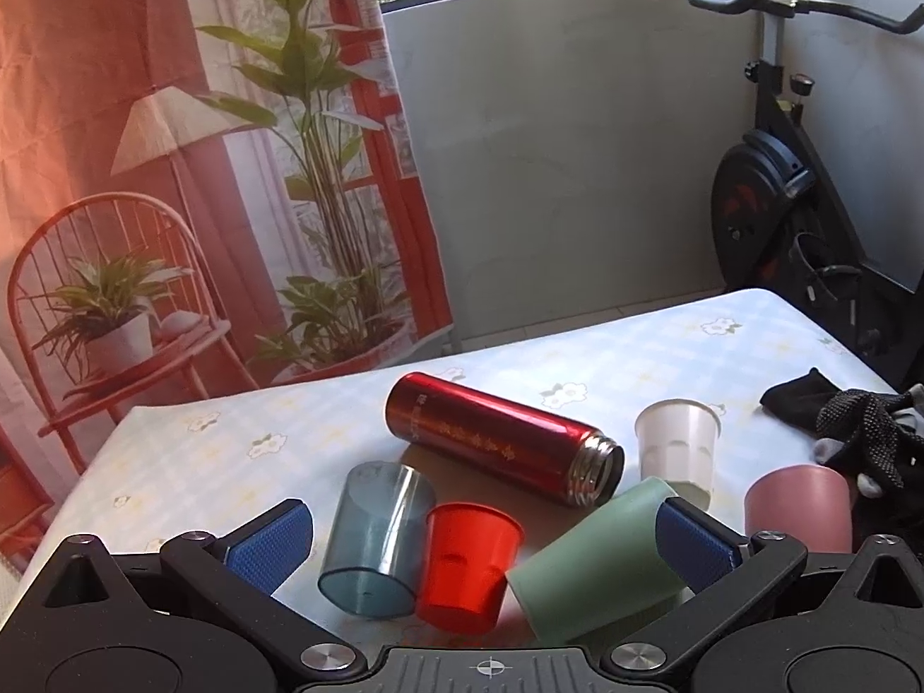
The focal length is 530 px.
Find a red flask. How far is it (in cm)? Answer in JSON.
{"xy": [502, 447], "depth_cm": 37.8}
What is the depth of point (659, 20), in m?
1.134
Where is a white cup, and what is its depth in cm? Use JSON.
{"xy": [675, 451], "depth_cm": 33.3}
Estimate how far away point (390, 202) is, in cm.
107.9
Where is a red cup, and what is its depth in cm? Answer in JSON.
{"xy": [467, 567], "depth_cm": 29.3}
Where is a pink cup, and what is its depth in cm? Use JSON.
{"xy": [799, 518], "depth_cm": 25.2}
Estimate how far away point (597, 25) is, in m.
1.146
